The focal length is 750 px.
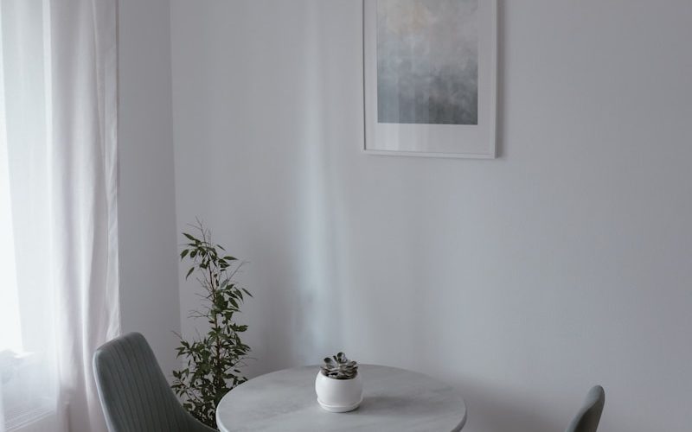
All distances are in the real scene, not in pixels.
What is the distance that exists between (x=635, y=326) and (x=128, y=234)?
6.71 ft

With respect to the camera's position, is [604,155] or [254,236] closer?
[604,155]

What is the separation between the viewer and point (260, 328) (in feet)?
10.8

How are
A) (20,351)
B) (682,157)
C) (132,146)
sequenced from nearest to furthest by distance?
(682,157), (20,351), (132,146)

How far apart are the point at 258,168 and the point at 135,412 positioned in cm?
118

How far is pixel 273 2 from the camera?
3053mm

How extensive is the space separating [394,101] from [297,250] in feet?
2.48

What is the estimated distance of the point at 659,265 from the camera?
2.31 metres

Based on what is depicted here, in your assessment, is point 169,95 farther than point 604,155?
Yes

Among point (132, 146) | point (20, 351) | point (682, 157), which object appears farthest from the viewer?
point (132, 146)

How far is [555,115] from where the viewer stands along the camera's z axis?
2457mm

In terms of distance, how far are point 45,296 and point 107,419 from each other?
2.30 feet

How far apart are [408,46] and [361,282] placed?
0.92 metres

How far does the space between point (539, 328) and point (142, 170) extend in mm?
1792

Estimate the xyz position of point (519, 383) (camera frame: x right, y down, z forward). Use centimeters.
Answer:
(60, 58, 261)

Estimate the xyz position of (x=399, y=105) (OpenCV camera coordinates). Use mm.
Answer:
(196, -407, 2781)

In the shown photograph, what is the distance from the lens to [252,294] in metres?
3.28

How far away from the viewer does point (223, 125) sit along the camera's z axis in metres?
3.26

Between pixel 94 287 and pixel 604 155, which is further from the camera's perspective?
pixel 94 287

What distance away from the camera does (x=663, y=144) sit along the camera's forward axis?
89.5 inches

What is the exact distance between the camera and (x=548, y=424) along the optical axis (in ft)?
8.41

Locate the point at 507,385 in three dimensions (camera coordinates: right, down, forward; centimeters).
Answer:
(57, 60, 264)

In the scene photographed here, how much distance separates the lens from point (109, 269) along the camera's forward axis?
2934 millimetres
